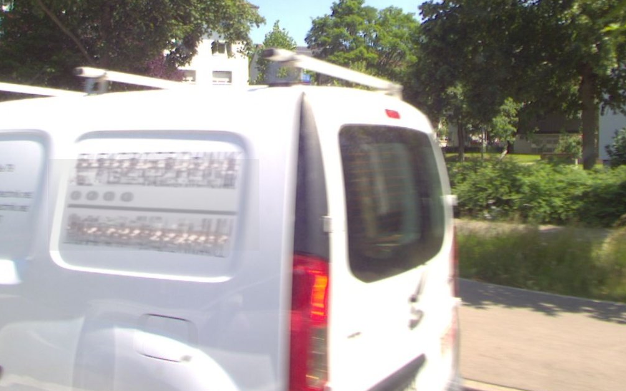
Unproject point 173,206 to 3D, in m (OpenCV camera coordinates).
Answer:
(-0.49, 0.04, 2.13)

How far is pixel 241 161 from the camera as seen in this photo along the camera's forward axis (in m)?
2.07

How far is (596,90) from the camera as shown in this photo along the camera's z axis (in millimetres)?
14355

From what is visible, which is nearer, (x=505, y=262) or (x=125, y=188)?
(x=125, y=188)

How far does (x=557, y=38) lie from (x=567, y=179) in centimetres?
528

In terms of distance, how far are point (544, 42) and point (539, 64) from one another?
1.82 ft

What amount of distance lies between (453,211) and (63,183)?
182 cm

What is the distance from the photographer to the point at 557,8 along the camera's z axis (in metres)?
14.1

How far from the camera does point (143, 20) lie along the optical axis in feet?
53.1

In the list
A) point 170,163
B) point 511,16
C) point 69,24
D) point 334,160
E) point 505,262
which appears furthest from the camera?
point 69,24

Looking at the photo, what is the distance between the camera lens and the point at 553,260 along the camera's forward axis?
6.70 m

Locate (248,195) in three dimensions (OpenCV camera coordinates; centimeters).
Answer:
(-22, 0, 204)

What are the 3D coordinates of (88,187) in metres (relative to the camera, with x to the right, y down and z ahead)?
(-0.88, -0.03, 2.32)

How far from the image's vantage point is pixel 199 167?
83.9 inches

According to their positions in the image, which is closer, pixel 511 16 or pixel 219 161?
pixel 219 161

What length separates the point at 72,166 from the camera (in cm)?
239

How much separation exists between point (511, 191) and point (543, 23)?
608cm

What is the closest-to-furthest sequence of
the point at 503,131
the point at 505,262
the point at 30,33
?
1. the point at 505,262
2. the point at 30,33
3. the point at 503,131

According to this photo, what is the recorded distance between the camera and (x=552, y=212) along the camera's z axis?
404 inches

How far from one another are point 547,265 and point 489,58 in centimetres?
862

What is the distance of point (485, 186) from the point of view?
10817 millimetres

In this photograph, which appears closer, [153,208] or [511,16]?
[153,208]

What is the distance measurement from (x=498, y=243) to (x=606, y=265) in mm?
1063
